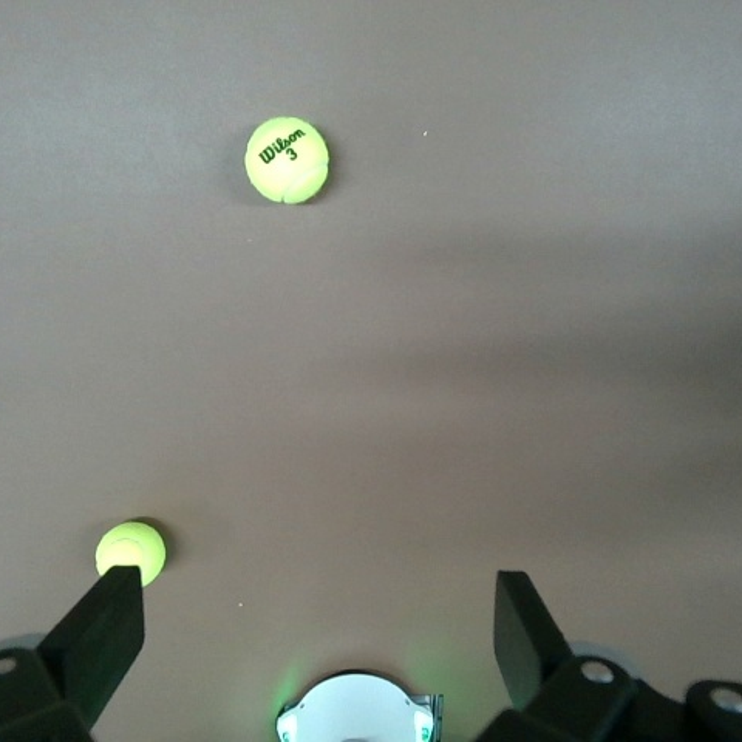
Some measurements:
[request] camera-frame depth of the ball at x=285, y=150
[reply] Around 46.9 cm.
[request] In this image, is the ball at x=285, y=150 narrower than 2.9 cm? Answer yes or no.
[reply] no
